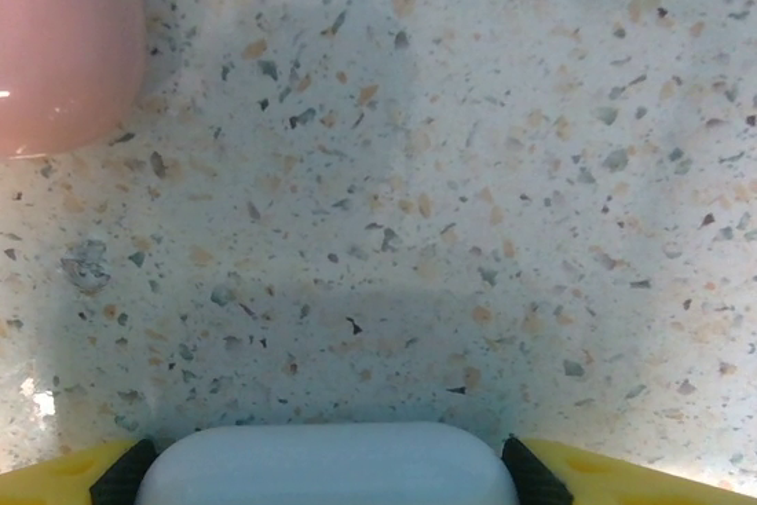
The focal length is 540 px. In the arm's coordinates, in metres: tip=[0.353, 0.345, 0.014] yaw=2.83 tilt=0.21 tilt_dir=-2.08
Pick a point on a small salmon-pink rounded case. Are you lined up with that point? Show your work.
Small salmon-pink rounded case: at (11, 30)
Going straight down, the gripper lands at: (326, 467)
Error right in the picture ≈ -0.033 m
Error up in the picture ≈ 0.067 m
Picture right, in the arm's axes = (cos(yaw), sin(yaw)) = (cos(2.83), sin(2.83)) = (-0.952, 0.307)
Picture up, in the arm's axes = (-sin(yaw), cos(yaw)) = (-0.307, -0.952)
Move = error right * picture right + error up * picture up = -0.033 * (-0.952, 0.307) + 0.067 * (-0.307, -0.952) = (0.011, -0.074) m
New position = tip + move = (0.353, 0.345) + (0.011, -0.074) = (0.364, 0.271) m
Length of the move = sqrt(0.011^2 + (-0.074)^2) = 0.075 m
Lined up (within 0.02 m)? 0.075 >= 0.02, so no
